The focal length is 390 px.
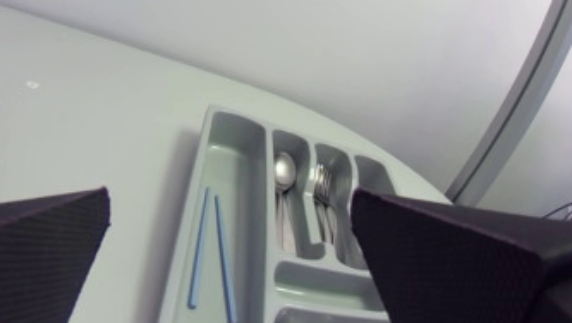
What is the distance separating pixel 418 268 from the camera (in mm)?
84

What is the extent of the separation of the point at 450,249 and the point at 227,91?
680mm

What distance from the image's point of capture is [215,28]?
73.3 cm

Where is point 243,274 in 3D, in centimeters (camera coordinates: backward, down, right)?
(-38.3, 11.5, -4.1)

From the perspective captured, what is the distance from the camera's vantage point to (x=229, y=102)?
0.685 metres

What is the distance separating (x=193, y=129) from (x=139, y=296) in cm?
30.5

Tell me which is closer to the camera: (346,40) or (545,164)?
(346,40)

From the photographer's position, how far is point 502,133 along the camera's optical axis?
65.3 cm

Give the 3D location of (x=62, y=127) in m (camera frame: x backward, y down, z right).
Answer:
(-0.439, -0.035, -0.282)

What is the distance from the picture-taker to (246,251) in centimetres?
41.2

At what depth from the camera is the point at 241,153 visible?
0.554m

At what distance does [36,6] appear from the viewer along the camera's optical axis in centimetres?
65.7

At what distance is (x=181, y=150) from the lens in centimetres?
51.3

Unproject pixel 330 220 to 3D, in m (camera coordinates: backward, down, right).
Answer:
(-0.515, 0.079, 0.060)

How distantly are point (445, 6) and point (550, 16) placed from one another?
9.96 inches

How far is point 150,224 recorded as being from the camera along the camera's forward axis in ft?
1.270

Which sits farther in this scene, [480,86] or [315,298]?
[480,86]

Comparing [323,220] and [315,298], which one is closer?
[315,298]

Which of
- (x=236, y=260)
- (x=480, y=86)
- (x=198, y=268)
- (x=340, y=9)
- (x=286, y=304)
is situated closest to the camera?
(x=286, y=304)

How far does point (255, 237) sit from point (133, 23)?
0.540 metres

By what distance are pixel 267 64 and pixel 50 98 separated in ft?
1.457

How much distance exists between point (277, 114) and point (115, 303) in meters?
0.495

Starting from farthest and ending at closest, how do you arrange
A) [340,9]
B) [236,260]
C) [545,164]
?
[545,164] → [340,9] → [236,260]
